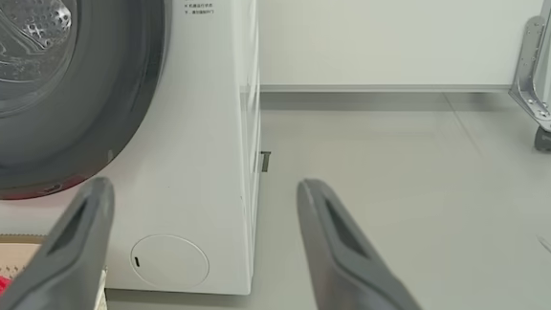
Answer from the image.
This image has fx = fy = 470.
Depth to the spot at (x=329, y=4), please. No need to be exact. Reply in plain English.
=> From the lens, the spot at (x=329, y=4) is about 98 centimetres away.
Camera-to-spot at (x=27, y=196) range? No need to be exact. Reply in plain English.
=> The camera sees the spot at (x=27, y=196) at a depth of 48 centimetres.
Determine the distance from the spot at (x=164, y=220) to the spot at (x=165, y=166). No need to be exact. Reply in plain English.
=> In the real scene, the spot at (x=164, y=220) and the spot at (x=165, y=166) are separated by 8 centimetres, point to point.
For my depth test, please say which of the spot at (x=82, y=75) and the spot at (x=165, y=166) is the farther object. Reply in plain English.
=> Checking the spot at (x=82, y=75) against the spot at (x=165, y=166), the farther from the camera turns out to be the spot at (x=165, y=166).
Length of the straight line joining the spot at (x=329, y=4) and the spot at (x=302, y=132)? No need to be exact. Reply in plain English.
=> The distance from the spot at (x=329, y=4) to the spot at (x=302, y=132) is 27 centimetres.
